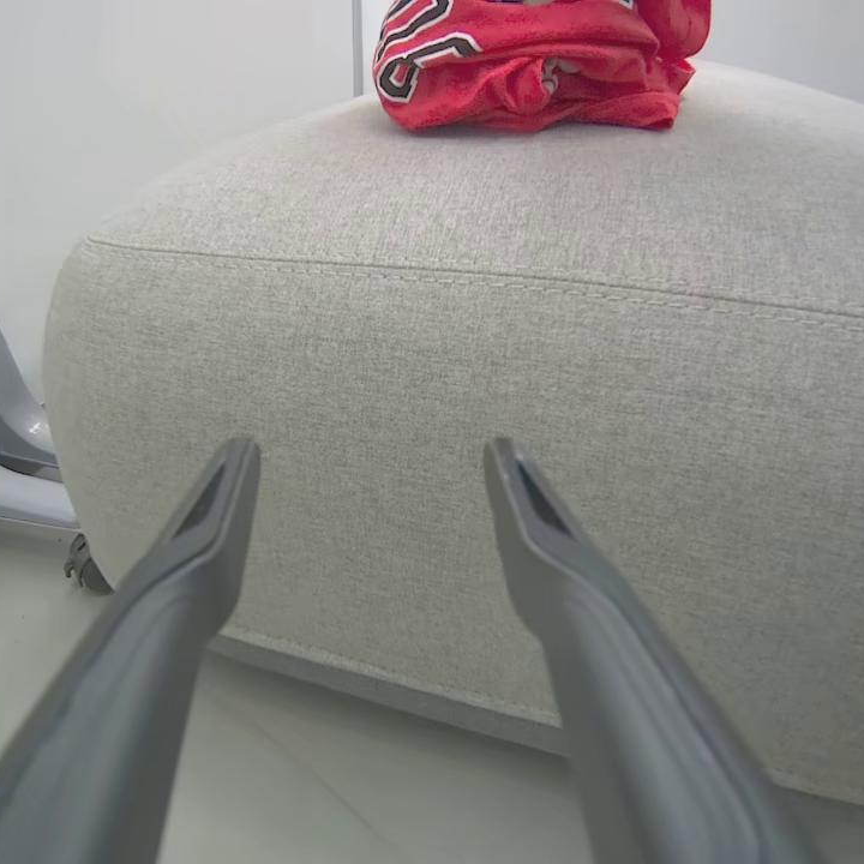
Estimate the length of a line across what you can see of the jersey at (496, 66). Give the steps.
Actual size ≈ 17.0 cm
Opposite edges: (372, 66), (691, 66)
Size in the image = 691 − 372 = 319 px
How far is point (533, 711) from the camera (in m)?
0.289
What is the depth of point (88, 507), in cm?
32.2
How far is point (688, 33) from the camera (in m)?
0.286
